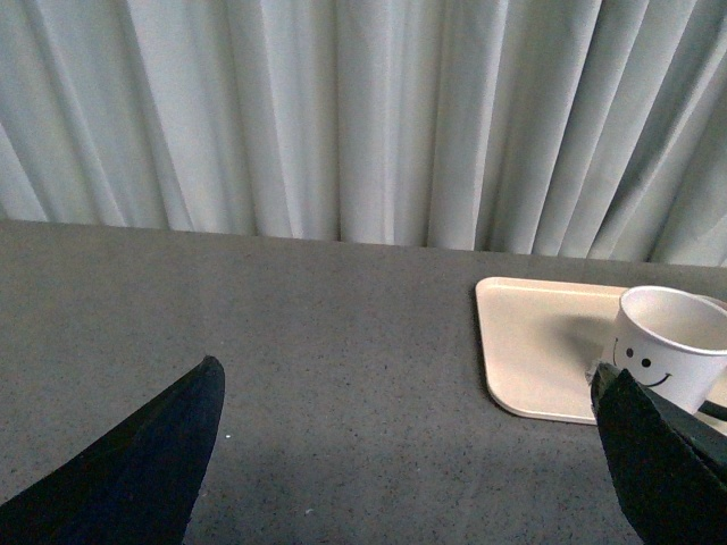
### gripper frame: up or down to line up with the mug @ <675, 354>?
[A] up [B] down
[B] down

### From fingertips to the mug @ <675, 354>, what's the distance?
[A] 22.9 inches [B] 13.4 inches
[B] 13.4 inches

